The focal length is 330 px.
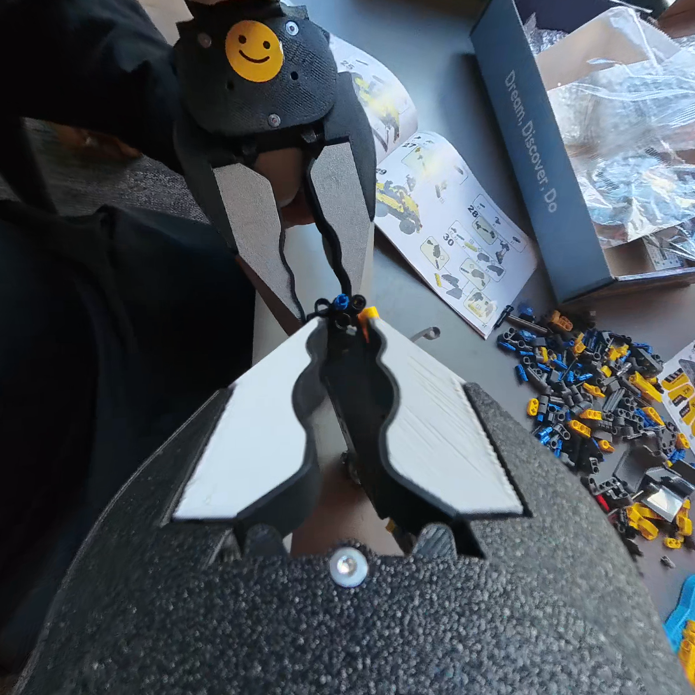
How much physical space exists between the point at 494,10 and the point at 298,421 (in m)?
0.47

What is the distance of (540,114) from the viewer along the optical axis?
12.18 inches

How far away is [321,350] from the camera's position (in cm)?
12.2

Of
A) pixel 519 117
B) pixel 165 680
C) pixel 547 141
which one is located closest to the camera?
pixel 165 680

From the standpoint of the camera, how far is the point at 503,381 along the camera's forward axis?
0.30 metres

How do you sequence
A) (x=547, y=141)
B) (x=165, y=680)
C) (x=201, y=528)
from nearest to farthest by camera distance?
(x=165, y=680) < (x=201, y=528) < (x=547, y=141)

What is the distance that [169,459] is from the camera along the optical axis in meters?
0.07

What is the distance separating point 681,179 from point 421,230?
0.28m

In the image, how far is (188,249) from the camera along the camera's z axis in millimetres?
348

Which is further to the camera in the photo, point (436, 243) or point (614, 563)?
point (436, 243)

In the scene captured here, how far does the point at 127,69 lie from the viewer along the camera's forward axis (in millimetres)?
219

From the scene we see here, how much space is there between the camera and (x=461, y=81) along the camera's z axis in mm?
373

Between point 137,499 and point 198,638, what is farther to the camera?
point 137,499

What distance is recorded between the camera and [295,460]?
0.239 ft

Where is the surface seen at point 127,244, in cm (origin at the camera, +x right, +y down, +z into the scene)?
(-21.3, -9.8, 32.6)

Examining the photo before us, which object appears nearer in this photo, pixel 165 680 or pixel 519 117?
pixel 165 680

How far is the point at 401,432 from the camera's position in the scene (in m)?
0.08

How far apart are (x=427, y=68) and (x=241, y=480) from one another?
45.6 centimetres

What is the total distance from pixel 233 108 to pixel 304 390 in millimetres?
142

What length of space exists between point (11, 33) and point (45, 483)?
29.8 cm

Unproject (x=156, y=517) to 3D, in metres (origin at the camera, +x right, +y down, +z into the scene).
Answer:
(-0.036, 0.032, 0.062)

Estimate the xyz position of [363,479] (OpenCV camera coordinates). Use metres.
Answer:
(0.008, 0.062, 0.152)

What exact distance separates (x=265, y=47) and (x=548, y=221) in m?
0.28
